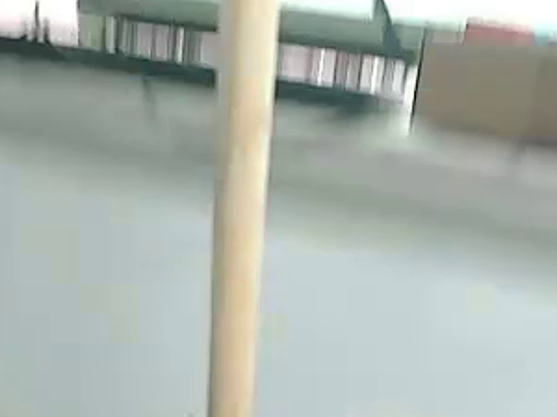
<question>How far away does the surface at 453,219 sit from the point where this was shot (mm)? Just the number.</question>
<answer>451</answer>
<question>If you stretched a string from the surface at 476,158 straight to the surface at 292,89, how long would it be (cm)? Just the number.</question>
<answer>10.8</answer>
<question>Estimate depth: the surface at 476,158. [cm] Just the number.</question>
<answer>41.5</answer>
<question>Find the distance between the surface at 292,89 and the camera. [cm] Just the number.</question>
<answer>46.0</answer>
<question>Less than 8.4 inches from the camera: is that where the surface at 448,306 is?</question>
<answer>no</answer>
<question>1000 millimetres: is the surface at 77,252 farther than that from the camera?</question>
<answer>no</answer>
